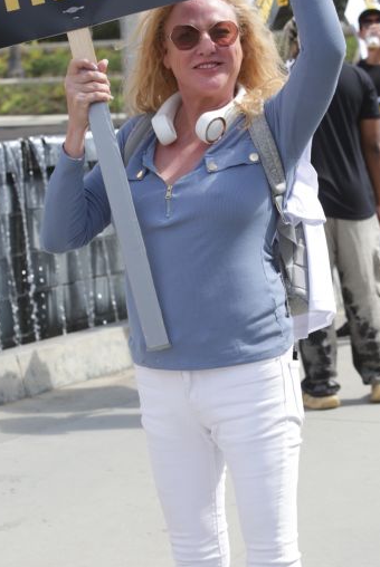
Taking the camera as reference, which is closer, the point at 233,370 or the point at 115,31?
the point at 233,370

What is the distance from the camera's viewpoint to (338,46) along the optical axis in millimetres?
5598

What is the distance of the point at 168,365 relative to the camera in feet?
18.8

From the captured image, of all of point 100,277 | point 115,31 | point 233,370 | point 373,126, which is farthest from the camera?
point 115,31

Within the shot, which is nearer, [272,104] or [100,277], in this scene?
[272,104]

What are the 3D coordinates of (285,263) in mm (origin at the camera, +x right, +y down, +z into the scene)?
(224, -46, 5962)

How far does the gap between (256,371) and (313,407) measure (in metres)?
6.83

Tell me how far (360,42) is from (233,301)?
33.9ft

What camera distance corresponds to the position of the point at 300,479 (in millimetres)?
10347

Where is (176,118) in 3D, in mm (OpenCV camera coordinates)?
(-34, -397, 6121)

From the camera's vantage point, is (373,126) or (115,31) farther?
(115,31)

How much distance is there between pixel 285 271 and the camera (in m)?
5.97

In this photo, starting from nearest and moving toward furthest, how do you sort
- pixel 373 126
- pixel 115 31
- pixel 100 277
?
pixel 373 126, pixel 100 277, pixel 115 31

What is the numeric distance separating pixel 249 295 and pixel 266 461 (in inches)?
14.9

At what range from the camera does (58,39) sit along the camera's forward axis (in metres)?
74.1

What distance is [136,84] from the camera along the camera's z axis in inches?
249

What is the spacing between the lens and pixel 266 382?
571cm

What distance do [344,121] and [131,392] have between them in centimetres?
217

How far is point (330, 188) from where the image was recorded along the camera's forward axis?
1230 centimetres

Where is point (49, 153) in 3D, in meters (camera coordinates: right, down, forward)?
(-0.80, -0.74, 14.42)

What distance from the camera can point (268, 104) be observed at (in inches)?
231

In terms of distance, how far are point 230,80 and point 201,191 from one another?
0.38 meters

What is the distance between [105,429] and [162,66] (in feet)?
19.8
